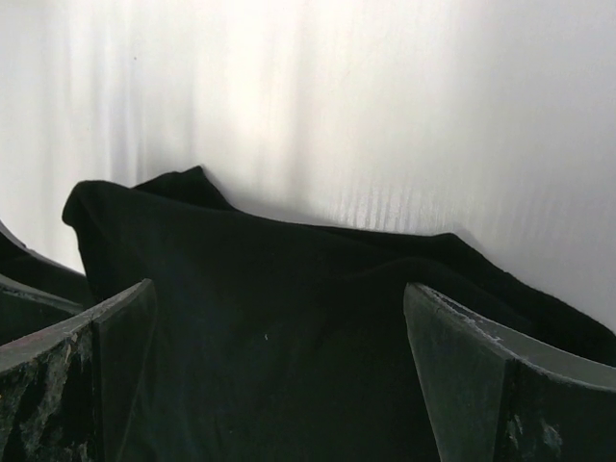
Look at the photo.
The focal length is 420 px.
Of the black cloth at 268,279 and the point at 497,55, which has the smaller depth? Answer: the point at 497,55
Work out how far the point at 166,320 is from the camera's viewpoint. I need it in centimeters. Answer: approx. 22.8 cm
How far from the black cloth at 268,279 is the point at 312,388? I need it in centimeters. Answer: approx. 5.0 cm
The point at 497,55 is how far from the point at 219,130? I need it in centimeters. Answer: approx. 14.0 cm
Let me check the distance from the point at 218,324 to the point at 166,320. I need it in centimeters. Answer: approx. 4.2 cm
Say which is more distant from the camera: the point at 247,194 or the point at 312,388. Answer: the point at 247,194
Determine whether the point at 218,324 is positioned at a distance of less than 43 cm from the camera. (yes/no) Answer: yes
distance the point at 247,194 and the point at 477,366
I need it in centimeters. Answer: approx. 14.4 cm
